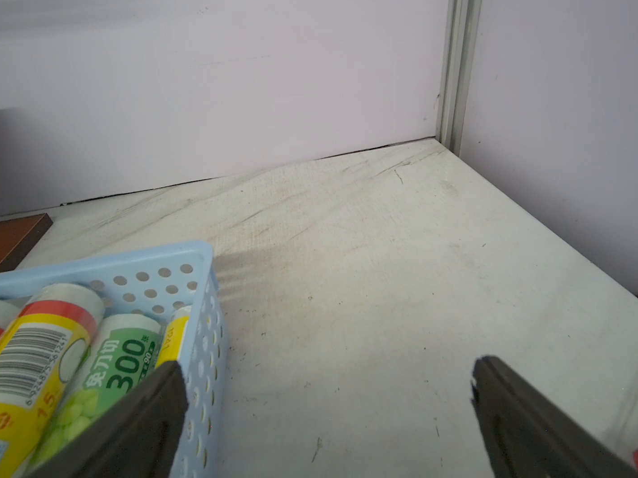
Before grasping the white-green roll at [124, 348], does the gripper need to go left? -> yes
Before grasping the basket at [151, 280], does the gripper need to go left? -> yes
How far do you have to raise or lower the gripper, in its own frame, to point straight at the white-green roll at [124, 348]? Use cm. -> Move 7.6 centimetres down.
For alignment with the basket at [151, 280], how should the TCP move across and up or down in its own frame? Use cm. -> The gripper should go 12.6 centimetres left and 5.3 centimetres down.
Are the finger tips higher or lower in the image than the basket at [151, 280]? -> In the image, the finger tips appear lower than the basket at [151, 280].
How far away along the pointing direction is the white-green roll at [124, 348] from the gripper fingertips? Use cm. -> That'd be 7.0 centimetres.
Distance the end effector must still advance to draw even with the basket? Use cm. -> Around 10.4 centimetres to go.
